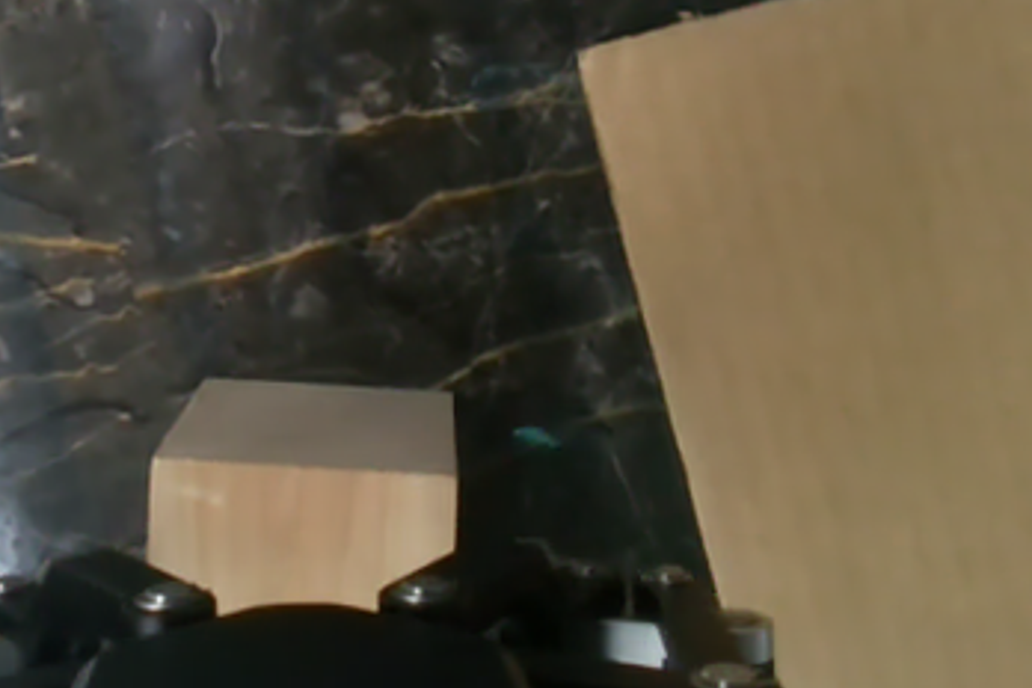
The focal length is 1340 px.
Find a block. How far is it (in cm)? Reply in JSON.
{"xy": [301, 499], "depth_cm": 25.3}
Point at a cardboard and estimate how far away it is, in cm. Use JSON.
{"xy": [935, 155], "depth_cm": 28.7}
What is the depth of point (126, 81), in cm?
30.7
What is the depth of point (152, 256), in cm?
31.1
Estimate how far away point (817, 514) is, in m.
0.296
